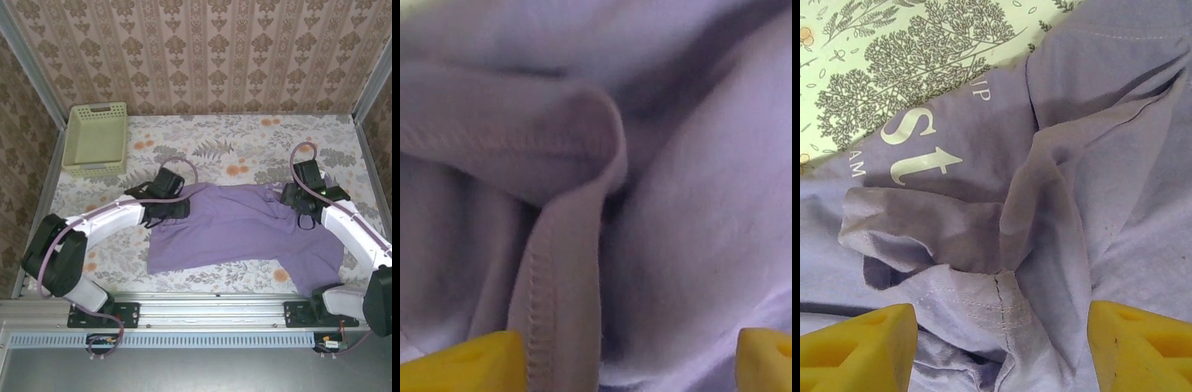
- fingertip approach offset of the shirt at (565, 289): 2 cm
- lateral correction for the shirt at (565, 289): left
